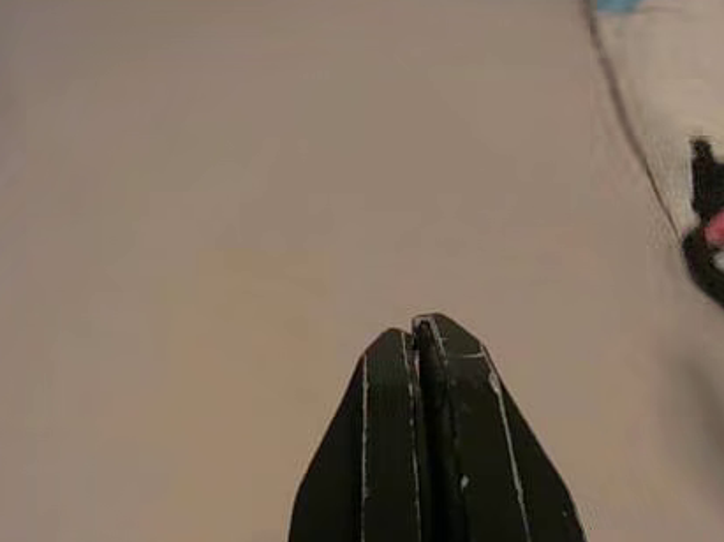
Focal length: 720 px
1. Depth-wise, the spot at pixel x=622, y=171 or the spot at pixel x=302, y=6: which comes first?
spot at pixel x=622, y=171
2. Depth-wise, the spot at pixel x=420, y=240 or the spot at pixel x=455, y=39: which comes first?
spot at pixel x=420, y=240
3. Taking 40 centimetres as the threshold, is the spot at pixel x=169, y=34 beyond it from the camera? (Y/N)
Y.
